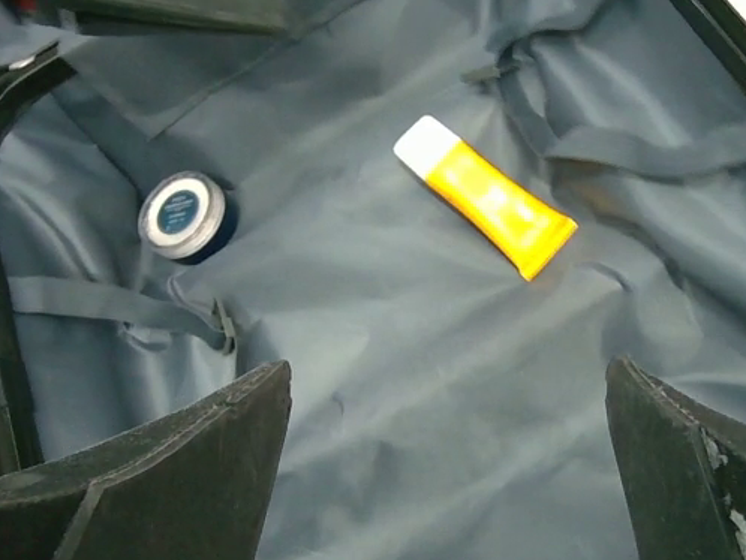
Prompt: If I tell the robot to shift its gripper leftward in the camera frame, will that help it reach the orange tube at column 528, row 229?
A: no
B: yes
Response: A

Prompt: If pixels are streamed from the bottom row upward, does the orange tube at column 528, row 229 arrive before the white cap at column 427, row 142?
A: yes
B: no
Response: A

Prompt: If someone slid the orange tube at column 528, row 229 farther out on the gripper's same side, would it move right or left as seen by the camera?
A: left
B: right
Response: B

